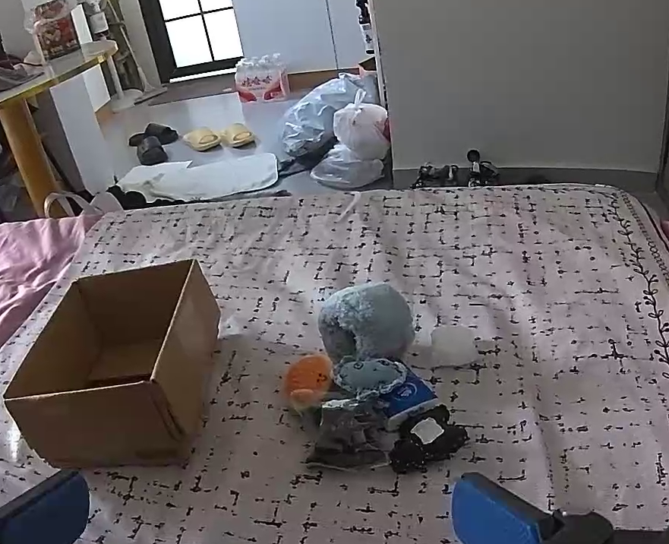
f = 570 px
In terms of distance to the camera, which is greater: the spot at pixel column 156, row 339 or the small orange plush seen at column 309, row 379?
The spot at pixel column 156, row 339.
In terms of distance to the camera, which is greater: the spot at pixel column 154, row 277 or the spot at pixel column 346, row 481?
The spot at pixel column 154, row 277.
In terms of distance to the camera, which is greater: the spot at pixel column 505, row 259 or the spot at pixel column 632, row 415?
The spot at pixel column 505, row 259.
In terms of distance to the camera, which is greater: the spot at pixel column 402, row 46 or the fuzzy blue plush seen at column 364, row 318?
The spot at pixel column 402, row 46.
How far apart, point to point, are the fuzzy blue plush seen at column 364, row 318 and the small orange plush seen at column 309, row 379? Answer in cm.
7.2cm.
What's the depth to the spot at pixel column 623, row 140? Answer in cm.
159.6cm.
